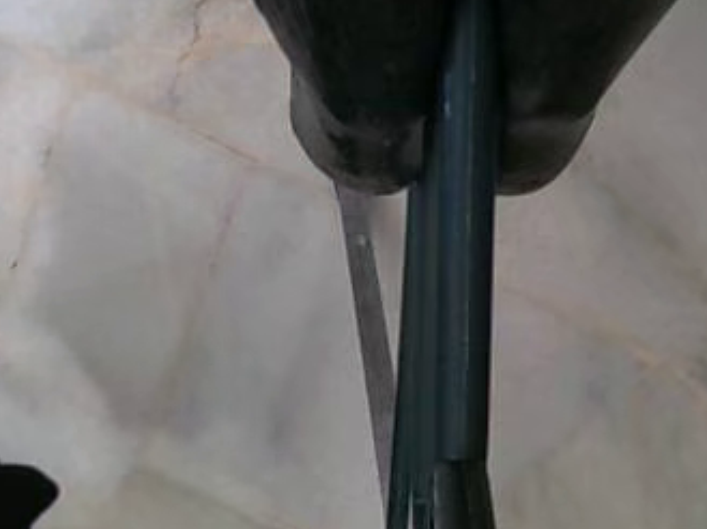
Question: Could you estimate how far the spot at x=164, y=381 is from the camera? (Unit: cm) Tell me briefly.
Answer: The camera is 71.2 centimeters from the spot at x=164, y=381.

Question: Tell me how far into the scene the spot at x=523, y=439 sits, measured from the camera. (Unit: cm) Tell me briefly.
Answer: Around 71.8 centimeters.

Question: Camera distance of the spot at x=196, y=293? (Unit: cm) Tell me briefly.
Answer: Roughly 68.7 centimeters from the viewpoint.

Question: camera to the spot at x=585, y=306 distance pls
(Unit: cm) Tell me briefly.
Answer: Approximately 67.9 centimeters.

